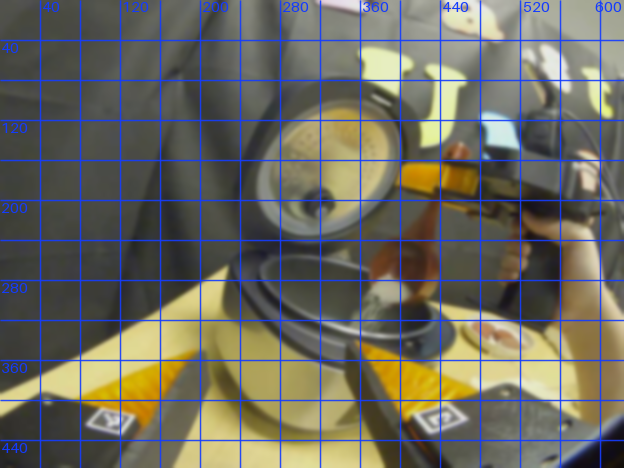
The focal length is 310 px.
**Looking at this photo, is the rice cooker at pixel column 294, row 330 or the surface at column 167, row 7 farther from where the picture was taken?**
The surface at column 167, row 7

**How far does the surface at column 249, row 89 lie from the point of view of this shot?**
775 millimeters

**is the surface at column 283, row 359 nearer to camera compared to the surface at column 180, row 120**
Yes

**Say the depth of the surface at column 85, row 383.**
216 millimeters

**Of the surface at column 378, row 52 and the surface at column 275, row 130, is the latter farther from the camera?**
No

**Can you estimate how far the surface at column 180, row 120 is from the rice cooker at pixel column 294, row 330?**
799 millimeters

